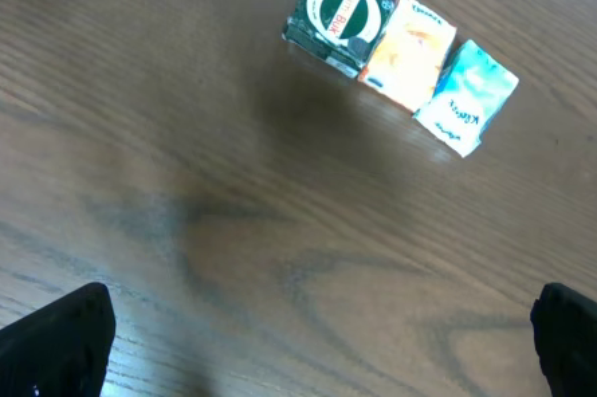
[request] Aligning with the green packet at (336, 22). Lateral correction? Vertical correction (inches)? A rough figure will do. Leave out the unit. Use signs: + is right and down.
[reply] 0, -1
[request] How far is the green packet at (336, 22) from me, looking through this camera (inches)? A rough figure will do. Leave out the unit.
[reply] 12
